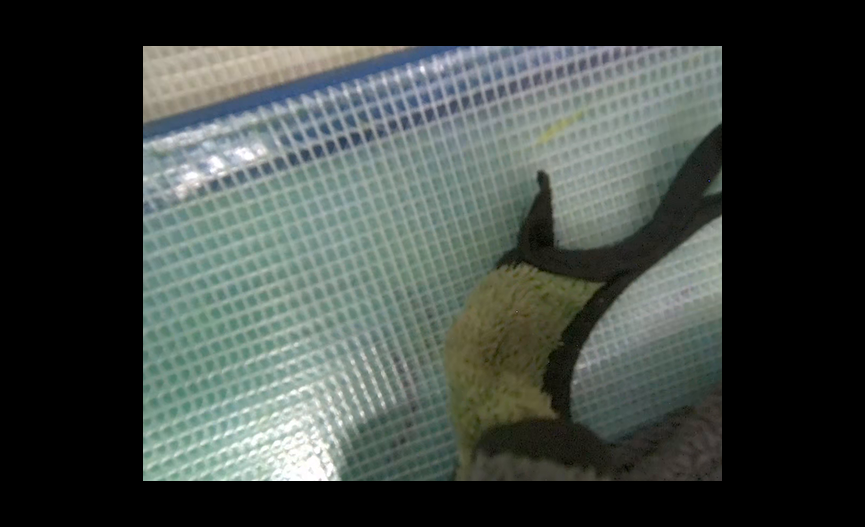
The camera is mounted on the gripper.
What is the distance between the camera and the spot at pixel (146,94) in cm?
10.5 cm.

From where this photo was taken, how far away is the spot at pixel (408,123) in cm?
10.1 cm.

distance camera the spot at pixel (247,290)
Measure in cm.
10.7 cm.

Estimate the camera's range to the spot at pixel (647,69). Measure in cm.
9.5 cm.

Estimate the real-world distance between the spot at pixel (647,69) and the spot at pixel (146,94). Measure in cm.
13.2 cm.

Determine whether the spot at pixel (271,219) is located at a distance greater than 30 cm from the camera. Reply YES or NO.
NO.

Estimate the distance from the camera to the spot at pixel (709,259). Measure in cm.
10.0 cm.

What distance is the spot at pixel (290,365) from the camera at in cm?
10.9 cm.

